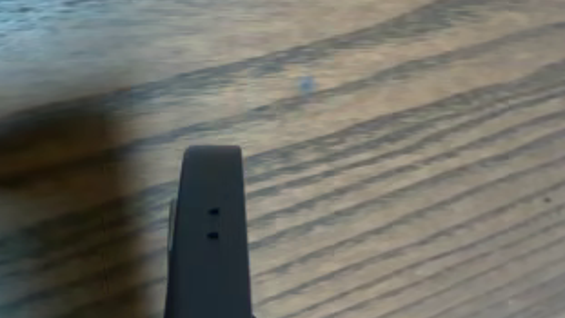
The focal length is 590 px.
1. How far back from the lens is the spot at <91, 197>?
Maybe 4.2 in.
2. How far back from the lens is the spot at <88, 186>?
Maybe 4.2 in.
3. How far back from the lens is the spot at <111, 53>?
Maybe 3.9 in.
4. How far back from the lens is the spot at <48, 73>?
Maybe 3.7 in.
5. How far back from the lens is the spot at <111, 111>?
Maybe 4.1 in.
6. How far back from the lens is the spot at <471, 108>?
Maybe 6.3 in.
